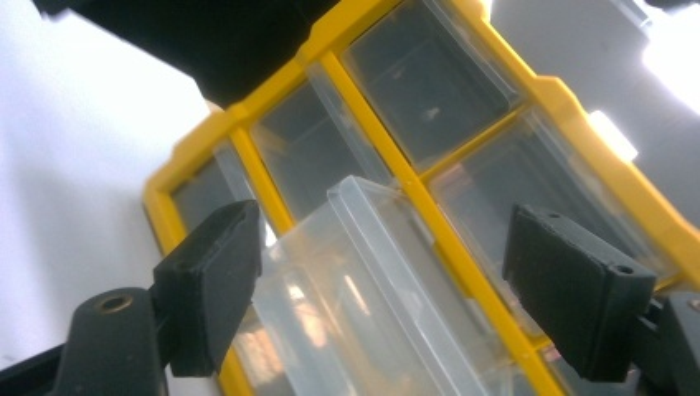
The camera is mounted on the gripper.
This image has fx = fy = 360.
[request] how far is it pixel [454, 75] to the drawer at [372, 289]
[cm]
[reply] 16.0 cm
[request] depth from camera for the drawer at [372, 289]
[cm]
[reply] 15.8 cm
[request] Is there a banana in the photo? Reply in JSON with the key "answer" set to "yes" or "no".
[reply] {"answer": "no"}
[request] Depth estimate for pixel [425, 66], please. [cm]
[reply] 25.0 cm
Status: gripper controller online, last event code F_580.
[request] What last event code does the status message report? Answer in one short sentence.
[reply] The last event code is F_580.
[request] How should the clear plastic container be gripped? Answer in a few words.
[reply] Gently, by its opposite sides
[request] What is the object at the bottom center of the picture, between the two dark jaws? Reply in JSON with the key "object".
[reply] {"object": "clear plastic container"}
